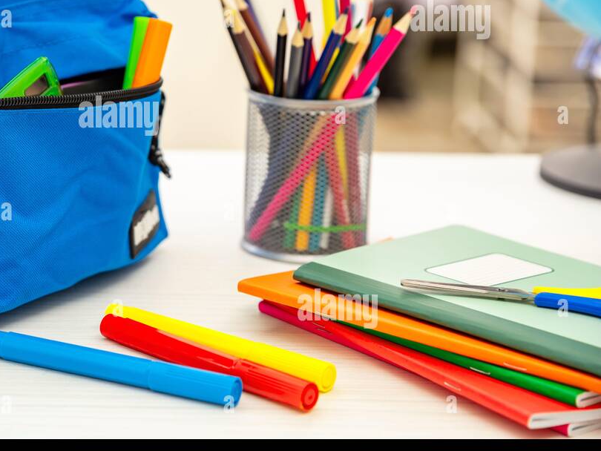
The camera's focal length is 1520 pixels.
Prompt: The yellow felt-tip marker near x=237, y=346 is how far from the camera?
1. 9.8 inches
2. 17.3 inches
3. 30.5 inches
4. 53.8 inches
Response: 3

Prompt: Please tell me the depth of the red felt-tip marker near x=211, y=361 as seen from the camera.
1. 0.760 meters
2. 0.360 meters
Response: 1

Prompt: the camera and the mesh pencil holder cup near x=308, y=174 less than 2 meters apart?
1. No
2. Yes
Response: 2

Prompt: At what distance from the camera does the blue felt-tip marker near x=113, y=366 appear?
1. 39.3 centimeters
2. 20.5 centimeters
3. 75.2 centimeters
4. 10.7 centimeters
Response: 3

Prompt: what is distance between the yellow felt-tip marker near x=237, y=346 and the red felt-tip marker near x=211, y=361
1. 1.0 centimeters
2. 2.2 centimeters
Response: 2

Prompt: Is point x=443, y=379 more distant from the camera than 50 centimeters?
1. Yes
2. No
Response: 1

